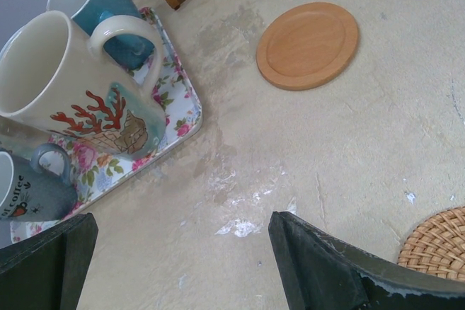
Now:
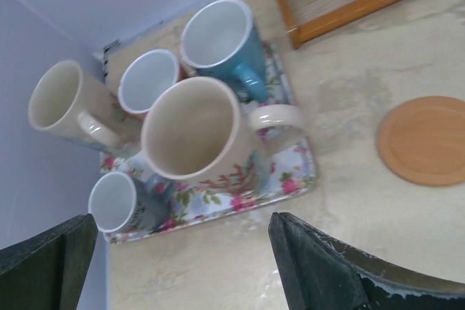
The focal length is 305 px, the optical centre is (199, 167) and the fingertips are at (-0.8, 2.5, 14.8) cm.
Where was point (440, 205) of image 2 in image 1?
[325, 102]
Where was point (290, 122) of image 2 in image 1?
[135, 32]
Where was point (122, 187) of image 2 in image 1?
[3, 165]
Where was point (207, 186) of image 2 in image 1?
[70, 129]
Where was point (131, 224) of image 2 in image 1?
[13, 202]
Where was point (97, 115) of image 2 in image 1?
out of view
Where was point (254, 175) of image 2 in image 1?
[133, 118]
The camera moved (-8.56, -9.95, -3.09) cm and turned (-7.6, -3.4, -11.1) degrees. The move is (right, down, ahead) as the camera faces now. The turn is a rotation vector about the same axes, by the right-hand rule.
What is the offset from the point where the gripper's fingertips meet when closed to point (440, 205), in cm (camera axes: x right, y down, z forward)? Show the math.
Same point in image 1: (325, 102)
Lens distortion: small
Corrected for the turn = (325, 102) rotated by (7.6, 3.4, 11.1) degrees = (366, 85)
Shift in y = 85 − 205 = -120 px
Pixels from centre = 85 − 167 = -82 px
Depth = (focal length × move down − pixels from centre × move ahead) / shift = (305 × (-9.95) − (-82) × (-3.09)) / (-120) = (-3034.75 − 253.38) / (-120) = -3288.13 / (-120) = 27.4 cm
Right of the camera ≈ 22.0 cm
Down from the camera ≈ 3.4 cm
Offset = (right, down, depth) − fingertips = (22.0, 3.4, 27.4) − (-0.8, 2.5, 14.8) = (22.8, 0.9, 12.6) cm
Is that point where the fingertips would close? no
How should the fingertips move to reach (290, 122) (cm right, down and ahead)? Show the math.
Same point in image 1: (135, 32)
Lens distortion: small
Corrected for the turn = (135, 32) rotated by (7.6, 3.4, 11.1) degrees = (182, -27)
Shift in y = -27 − 122 = -149 px
Pixels from centre = -27 − 167 = -194 px
Depth = (focal length × move down − pixels from centre × move ahead) / shift = (305 × (-9.95) − (-194) × (-3.09)) / (-149) = (-3034.75 − 599.46) / (-149) = -3634.21 / (-149) = 24.4 cm
Right of the camera = (x − centre x) × depth / focal length = (290 − 199) × 24.4 / 305 = 7.3 cm
Down from the camera = (y − centre y) × depth / focal length = (122 − 167) × 24.4 / 305 = -3.6 cm
Offset = (right, down, depth) − fingertips = (7.3, -3.6, 24.4) − (-0.8, 2.5, 14.8) = (8.1, -6.1, 9.6) cm
Is that point where the fingertips would close? no
